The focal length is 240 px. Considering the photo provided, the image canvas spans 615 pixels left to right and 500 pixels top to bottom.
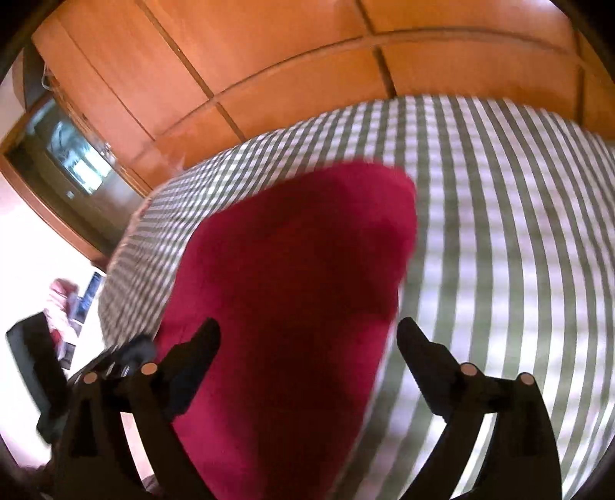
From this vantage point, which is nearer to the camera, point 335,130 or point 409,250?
point 409,250

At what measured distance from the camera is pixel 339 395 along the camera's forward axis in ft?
0.44

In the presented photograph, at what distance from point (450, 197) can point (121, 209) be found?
11.671 ft

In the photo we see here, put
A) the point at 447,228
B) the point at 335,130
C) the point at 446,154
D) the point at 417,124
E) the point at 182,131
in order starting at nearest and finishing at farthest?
the point at 447,228 < the point at 446,154 < the point at 417,124 < the point at 335,130 < the point at 182,131

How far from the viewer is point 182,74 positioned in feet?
1.28

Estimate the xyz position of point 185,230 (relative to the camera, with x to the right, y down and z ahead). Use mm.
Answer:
(-211, -48, 379)

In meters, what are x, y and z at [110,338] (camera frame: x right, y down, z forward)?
(-0.377, 0.157, 0.323)

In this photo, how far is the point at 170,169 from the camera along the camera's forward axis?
74.9 centimetres

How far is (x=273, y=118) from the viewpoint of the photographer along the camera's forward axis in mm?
471

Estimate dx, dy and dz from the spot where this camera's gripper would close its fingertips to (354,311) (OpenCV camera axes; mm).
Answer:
(32, 1, 28)

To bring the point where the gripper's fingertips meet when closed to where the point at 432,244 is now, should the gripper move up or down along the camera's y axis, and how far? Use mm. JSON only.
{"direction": "up", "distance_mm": 47}

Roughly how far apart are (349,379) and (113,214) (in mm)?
3562

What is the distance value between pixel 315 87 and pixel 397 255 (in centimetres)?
38.9

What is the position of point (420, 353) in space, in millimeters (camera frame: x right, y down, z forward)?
(44, 36, 77)

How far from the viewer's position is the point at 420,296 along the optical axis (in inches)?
6.14

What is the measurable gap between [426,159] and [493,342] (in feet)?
0.65

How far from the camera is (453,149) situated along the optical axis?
8.35 inches

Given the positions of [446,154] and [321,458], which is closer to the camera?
[321,458]

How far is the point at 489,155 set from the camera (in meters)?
0.19

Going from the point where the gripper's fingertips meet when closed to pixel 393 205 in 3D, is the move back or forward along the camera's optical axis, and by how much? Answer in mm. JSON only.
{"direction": "forward", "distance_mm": 63}

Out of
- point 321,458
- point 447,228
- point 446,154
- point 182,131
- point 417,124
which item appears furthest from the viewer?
point 182,131

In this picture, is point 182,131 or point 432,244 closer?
point 432,244

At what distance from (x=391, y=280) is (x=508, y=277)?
96 mm

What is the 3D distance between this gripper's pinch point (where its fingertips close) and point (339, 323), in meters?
0.04

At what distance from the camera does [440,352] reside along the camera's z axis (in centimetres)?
7.4

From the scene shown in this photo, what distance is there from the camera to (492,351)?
11.0cm

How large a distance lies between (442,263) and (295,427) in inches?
6.28
